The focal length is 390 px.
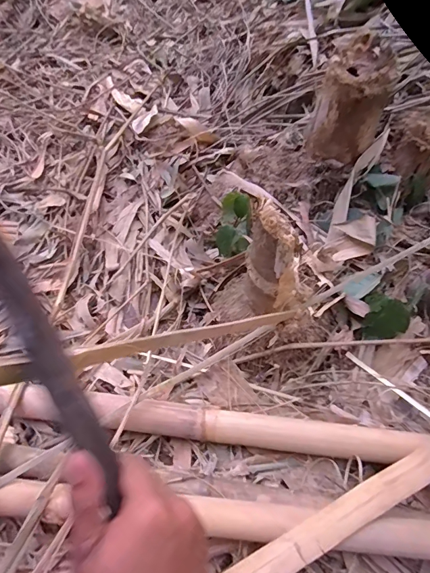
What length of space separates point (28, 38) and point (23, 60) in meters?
0.16

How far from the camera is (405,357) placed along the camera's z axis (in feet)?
1.98

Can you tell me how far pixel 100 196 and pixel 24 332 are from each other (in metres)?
0.72

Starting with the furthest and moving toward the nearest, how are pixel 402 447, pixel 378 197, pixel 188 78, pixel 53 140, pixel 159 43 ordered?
pixel 159 43 > pixel 188 78 > pixel 53 140 > pixel 378 197 > pixel 402 447

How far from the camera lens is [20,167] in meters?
0.95

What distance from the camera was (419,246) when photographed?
0.56 metres

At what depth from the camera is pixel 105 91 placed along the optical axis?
3.838ft

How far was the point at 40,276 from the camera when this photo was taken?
788 mm

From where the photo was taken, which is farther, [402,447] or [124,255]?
[124,255]

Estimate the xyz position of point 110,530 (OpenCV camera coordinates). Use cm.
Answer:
(-6.4, 14.9, 23.7)

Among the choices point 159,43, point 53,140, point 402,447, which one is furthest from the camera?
point 159,43

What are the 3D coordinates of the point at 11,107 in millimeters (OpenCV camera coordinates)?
(-585, -515, 1116)

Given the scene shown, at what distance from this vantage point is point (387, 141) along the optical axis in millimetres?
807

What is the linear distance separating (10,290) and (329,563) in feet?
1.68

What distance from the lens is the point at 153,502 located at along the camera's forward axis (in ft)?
0.80

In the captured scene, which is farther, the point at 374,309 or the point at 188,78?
the point at 188,78

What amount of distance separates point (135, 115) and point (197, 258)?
0.53m

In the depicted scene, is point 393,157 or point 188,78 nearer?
point 393,157

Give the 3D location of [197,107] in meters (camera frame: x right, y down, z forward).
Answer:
(-0.052, -0.542, 1.175)

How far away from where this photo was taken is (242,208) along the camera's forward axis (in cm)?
76.7

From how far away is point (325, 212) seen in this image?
30.78 inches

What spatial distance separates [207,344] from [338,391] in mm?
227

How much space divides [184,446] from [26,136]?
0.92 m
